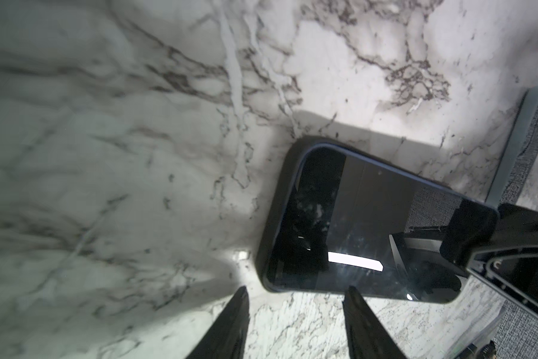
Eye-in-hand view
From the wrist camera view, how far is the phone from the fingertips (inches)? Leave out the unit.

2.1

